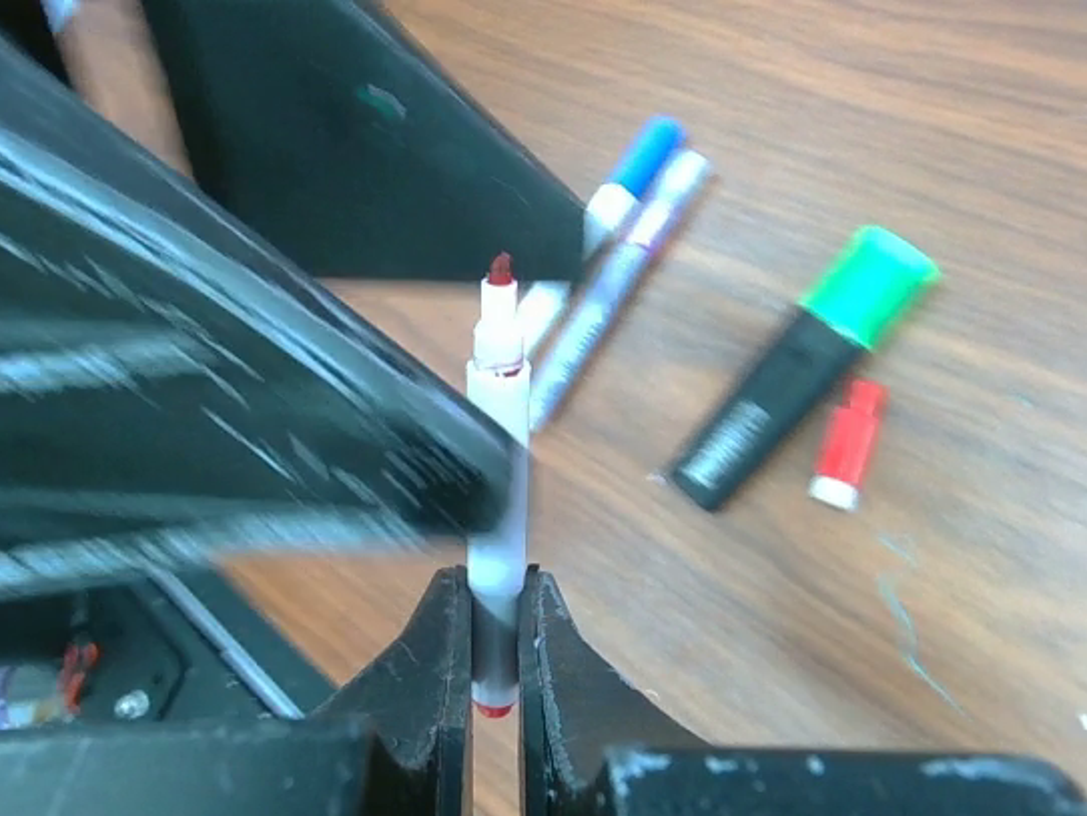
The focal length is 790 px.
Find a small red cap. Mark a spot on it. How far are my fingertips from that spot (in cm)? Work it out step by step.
Where the fingertips would meet: pixel (497, 588), depth ≈ 14.9 cm
Small red cap: pixel (845, 442), depth ≈ 25.1 cm
Forward = object depth - fingertip depth = 25.1 - 14.9 = 10.2 cm
Right of the fingertips ≈ 11.0 cm
Down from the fingertips ≈ -3.4 cm
Total distance = √(forward² + right² + down²) = √(10.2² + 11.0² + (-3.4)²) = 15.4 cm
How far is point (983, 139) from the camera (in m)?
0.251
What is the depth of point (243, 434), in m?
0.083
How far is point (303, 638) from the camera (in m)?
0.368
